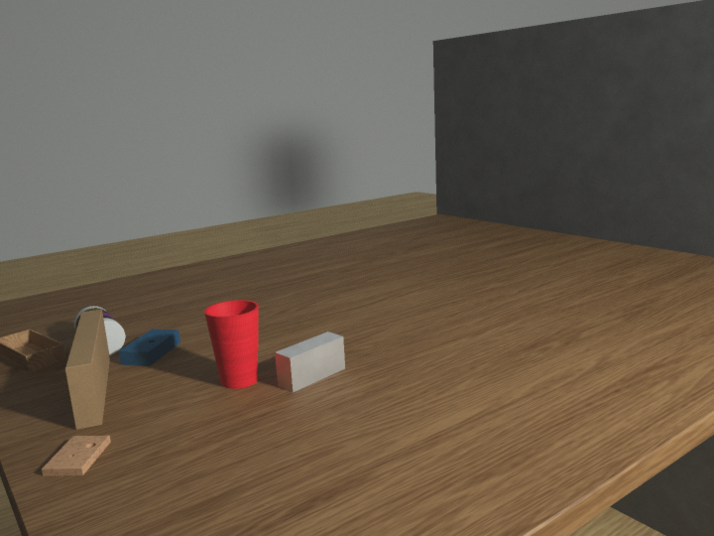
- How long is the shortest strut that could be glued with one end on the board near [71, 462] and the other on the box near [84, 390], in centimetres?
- 3 centimeters
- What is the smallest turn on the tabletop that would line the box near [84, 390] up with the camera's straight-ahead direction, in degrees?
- 18°
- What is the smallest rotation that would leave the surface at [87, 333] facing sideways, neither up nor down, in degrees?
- 90°
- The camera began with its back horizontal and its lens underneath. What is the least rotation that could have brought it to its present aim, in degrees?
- 75°
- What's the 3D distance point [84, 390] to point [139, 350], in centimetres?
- 18 centimeters
